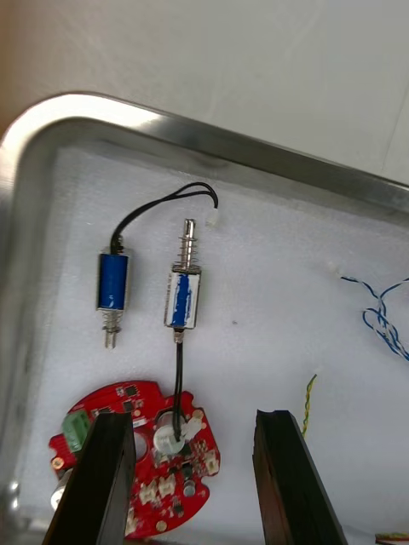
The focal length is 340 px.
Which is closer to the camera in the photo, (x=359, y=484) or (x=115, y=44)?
(x=115, y=44)

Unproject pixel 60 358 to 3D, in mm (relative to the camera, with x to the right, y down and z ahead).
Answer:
(-74, 51, 181)

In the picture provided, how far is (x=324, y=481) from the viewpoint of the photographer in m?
0.207

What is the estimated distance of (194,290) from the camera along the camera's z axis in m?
0.167

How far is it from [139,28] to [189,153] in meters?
0.069

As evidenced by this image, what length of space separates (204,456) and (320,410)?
0.073m

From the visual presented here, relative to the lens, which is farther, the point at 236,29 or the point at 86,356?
the point at 86,356

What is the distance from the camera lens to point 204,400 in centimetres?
19.1

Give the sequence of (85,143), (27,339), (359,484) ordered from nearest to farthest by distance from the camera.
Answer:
(85,143), (27,339), (359,484)

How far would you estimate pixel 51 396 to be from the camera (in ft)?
0.609

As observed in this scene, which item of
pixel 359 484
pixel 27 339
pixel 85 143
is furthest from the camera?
pixel 359 484

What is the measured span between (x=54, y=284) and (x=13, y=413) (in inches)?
3.02

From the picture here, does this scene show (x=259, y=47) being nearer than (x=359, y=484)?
Yes

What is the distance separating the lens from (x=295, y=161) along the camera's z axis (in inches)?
5.57

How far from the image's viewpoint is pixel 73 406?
18.5 cm

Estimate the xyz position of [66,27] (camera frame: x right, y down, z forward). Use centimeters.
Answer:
(-6.0, -11.0, 15.3)

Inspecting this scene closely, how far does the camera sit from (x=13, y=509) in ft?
0.644

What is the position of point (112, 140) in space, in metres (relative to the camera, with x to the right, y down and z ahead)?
(-0.037, -0.054, 0.147)

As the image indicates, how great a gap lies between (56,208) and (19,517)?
185 millimetres

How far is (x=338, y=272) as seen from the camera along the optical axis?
18.0 centimetres

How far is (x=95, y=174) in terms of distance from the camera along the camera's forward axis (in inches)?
6.43

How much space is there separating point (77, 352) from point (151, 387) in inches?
1.74

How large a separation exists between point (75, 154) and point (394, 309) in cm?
18.8
